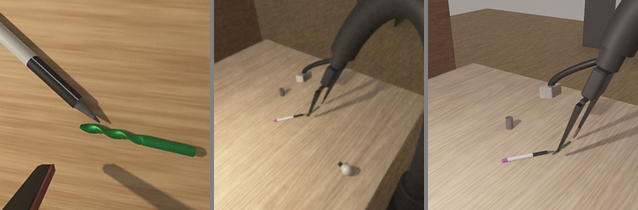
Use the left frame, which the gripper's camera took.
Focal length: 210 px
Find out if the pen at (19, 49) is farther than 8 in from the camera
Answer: No
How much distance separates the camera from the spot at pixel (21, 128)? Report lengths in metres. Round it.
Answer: 0.13 m
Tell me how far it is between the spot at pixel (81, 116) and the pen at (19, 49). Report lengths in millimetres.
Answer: 47 mm
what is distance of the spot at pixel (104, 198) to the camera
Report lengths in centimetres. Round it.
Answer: 12 cm
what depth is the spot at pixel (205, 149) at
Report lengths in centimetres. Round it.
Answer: 10 cm
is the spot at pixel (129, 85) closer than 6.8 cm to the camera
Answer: No
